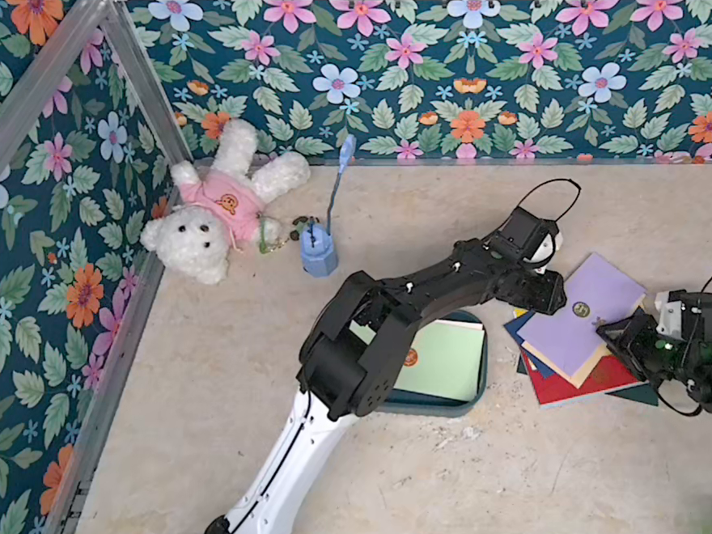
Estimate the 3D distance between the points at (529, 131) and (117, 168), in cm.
77.6
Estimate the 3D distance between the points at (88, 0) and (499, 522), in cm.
98.6
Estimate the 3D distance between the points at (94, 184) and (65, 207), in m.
0.087
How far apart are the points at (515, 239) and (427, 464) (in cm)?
34.8
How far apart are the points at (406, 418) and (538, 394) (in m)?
0.205
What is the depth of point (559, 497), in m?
0.825
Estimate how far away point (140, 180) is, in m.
1.123
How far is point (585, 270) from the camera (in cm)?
104.4
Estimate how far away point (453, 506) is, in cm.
81.8
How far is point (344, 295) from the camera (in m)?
0.628
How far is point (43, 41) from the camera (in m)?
0.844
